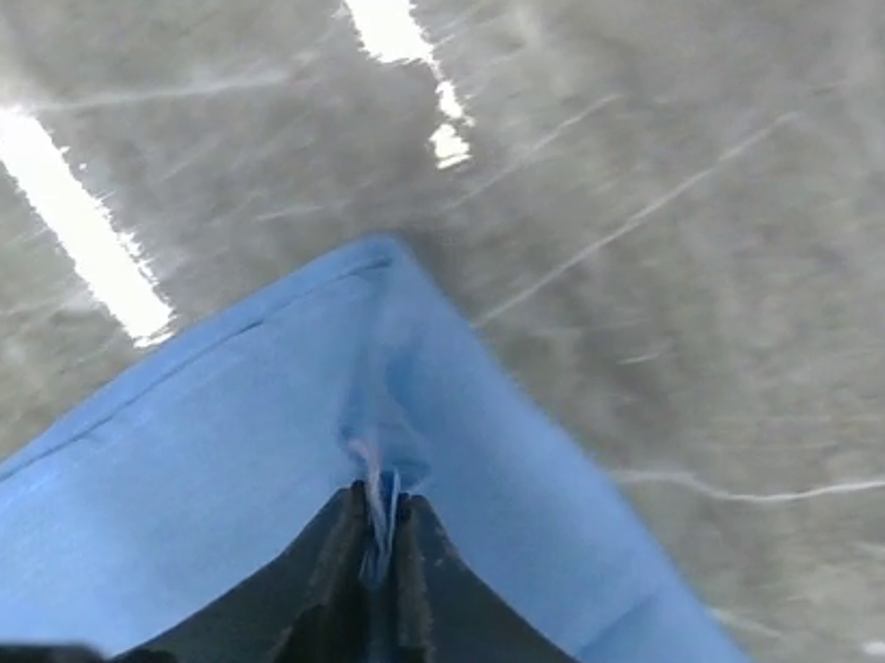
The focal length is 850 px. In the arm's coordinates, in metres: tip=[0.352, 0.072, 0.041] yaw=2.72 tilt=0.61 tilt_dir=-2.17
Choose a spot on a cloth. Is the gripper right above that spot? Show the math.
Cloth: pixel (343, 373)
Where the gripper would land: (372, 462)
Error right in the image ≈ -0.005 m
Error up in the image ≈ 0.018 m
Image right, in the arm's axes = (cos(yaw), sin(yaw)) = (cos(2.72), sin(2.72)) = (-0.912, 0.409)
Image up, in the arm's axes = (-sin(yaw), cos(yaw)) = (-0.409, -0.912)
Move = error right · image right + error up · image up = -0.005 · (-0.912, 0.409) + 0.018 · (-0.409, -0.912) = (-0.003, -0.018) m
Target = tip + move = (0.352, 0.072) + (-0.003, -0.018) = (0.349, 0.054) m
Length of the move = √((-0.003)² + (-0.018)²) = 0.018 m
Lined up (within 0.02 m)? 0.018 < 0.02, so yes
